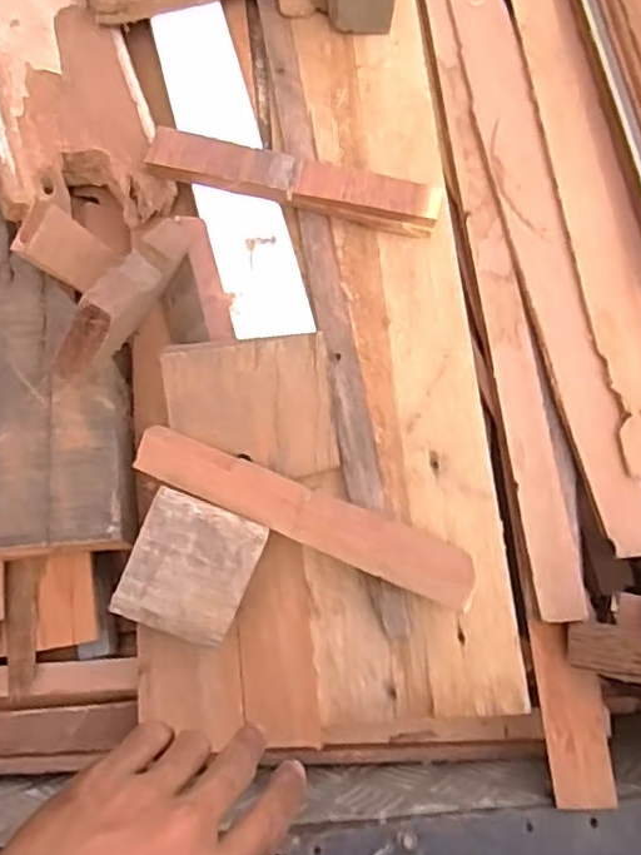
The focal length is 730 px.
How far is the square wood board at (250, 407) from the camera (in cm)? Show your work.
Edge pixels: (165, 407), (331, 407)
Real size ≈ 11.2 cm
Size in pixels = 331 - 165 = 166 px
Distance = focal length * real size / size in pixels = 730 * 11.2 / 166 = 49.3 cm
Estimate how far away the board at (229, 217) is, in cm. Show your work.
Edge pixels: (182, 11), (276, 336)
Real size ≈ 27.1 cm
Size in pixels = sqrt((276 - 182)^2 + (336 - 11)^2) = 338 px
Distance = focal length * real size / size in pixels = 730 * 27.1 / 338 = 58.5 cm
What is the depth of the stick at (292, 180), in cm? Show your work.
Edge pixels: (149, 150), (438, 216)
Real size ≈ 22.7 cm
Size in pixels = sqrt((438 - 149)^2 + (216 - 150)^2) = 296 px
Distance = focal length * real size / size in pixels = 730 * 22.7 / 296 = 56.0 cm
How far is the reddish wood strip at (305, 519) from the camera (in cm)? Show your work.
Edge pixels: (140, 440), (473, 588)
Real size ≈ 23.0 cm
Size in pixels = sqrt((473 - 140)^2 + (588 - 440)^2) = 364 px
Distance = focal length * real size / size in pixels = 730 * 23.0 / 364 = 46.1 cm
